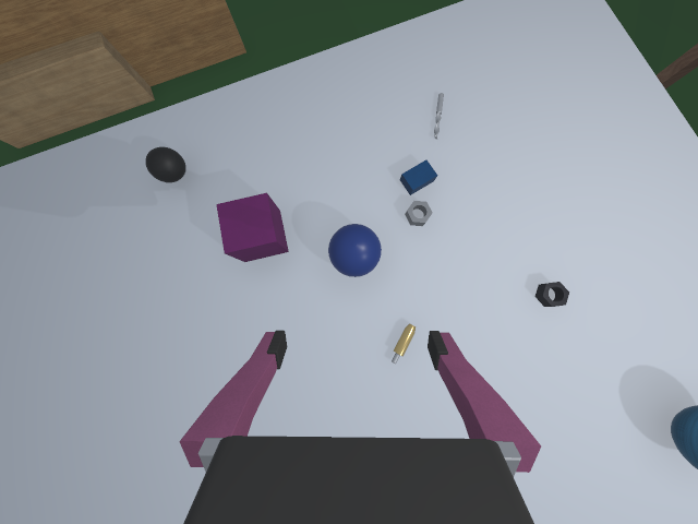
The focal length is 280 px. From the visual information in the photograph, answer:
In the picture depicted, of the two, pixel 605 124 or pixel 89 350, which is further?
pixel 605 124

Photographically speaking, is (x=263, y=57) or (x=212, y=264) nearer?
(x=212, y=264)

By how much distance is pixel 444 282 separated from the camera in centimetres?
31.8

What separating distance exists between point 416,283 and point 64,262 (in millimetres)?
416

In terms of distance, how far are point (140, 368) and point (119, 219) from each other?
0.18 metres

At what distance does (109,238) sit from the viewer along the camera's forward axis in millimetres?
333

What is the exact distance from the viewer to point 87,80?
105.3 cm

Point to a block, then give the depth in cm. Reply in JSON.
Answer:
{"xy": [252, 228], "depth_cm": 27.7}

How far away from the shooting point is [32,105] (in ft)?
3.48

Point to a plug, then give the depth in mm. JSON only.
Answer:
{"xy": [404, 342], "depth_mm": 296}

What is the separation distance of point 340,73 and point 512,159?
24.6 centimetres

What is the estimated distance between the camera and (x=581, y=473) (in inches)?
11.17

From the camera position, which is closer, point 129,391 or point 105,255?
point 129,391

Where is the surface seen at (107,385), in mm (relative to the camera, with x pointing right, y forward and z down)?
(-267, 305, 137)

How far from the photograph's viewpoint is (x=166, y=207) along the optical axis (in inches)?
13.30

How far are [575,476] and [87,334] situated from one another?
548mm

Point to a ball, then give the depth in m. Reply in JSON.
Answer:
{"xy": [354, 250], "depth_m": 0.268}

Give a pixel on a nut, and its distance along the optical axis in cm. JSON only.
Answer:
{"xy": [418, 206], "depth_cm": 32.5}

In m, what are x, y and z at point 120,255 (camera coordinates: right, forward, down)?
(-0.272, 0.329, -0.007)

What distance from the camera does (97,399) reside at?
30.3 cm

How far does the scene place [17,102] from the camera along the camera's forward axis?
3.387 feet
